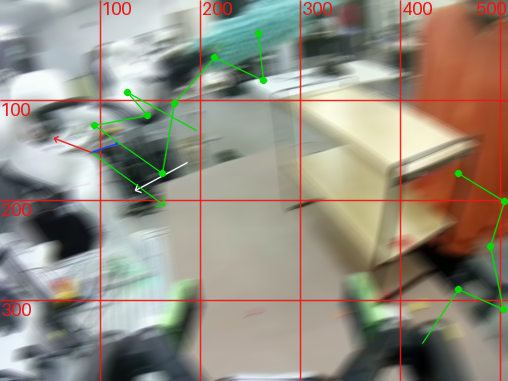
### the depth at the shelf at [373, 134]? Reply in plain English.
Approximately 448 millimetres.

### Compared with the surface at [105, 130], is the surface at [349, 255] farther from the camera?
Nope

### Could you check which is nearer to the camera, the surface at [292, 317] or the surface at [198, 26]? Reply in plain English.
It's the surface at [292, 317].

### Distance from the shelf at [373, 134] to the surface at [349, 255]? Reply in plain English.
About 344 millimetres, straight-line.

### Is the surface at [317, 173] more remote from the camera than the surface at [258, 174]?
Nope

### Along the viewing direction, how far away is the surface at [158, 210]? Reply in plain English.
Approximately 2433 millimetres.

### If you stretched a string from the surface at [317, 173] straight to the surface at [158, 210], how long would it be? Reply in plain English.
Approximately 2004 millimetres.

